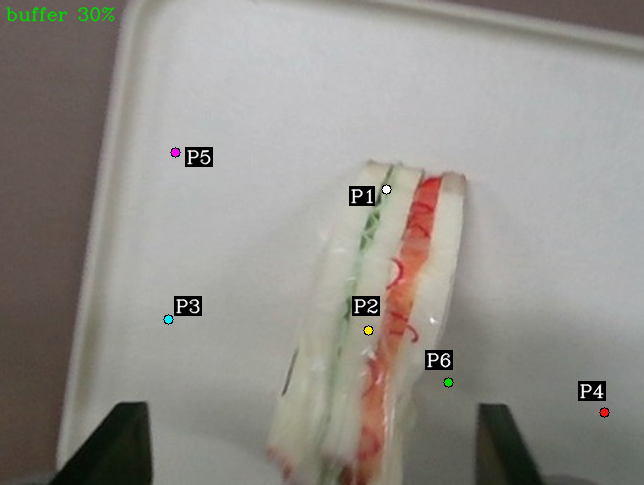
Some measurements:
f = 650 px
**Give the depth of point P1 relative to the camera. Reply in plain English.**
The camera is 0.274 m from point P1.

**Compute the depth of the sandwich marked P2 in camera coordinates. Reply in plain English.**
The depth is 0.233 m.

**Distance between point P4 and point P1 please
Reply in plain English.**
Approximately 0.143 m.

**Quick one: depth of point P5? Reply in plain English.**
0.302 m.

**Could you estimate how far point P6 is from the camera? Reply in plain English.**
Estimated at 0.297 m.

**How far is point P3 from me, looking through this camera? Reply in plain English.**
Close to 0.311 m.

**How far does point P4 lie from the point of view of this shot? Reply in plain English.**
Roughly 0.289 m.

